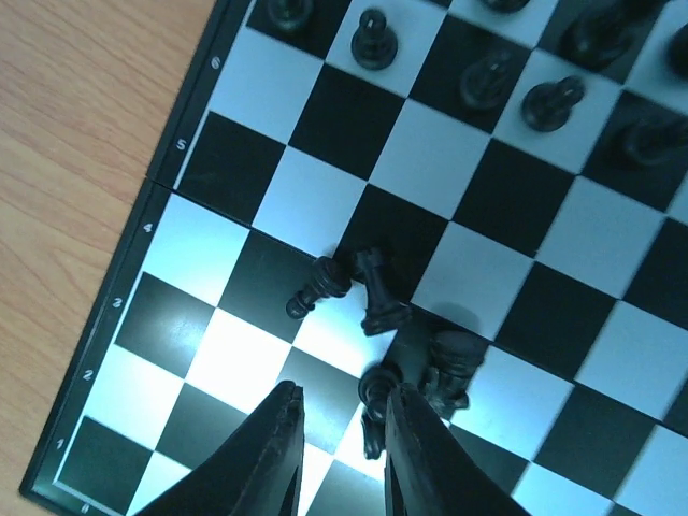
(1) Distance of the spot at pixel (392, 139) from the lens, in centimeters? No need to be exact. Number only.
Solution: 15
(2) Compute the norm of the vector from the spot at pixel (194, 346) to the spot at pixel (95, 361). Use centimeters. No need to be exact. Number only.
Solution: 4
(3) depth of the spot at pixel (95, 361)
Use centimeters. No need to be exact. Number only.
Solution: 16
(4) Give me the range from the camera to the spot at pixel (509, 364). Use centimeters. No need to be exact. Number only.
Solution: 15
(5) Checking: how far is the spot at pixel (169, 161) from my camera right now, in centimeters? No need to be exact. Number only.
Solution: 15
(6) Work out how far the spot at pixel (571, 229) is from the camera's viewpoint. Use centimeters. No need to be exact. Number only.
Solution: 14
